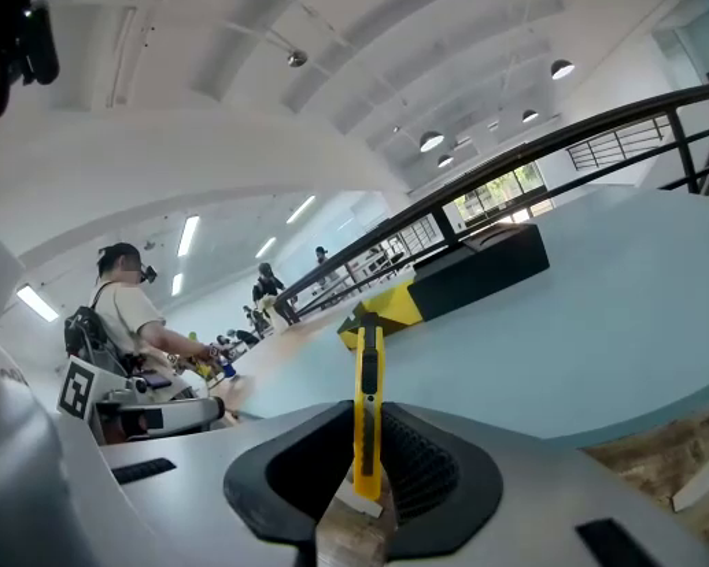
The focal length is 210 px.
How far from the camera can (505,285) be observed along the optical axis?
1.049 ft

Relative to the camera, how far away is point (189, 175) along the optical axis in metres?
1.539

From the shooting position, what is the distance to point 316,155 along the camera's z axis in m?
3.314

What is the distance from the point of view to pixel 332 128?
407.9 centimetres

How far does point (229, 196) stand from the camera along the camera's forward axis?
1.976 m

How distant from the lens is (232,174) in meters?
1.924

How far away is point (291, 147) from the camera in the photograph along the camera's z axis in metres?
2.856

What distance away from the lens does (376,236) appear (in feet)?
3.316

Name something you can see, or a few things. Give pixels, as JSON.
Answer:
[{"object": "utility knife", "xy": [366, 374]}]
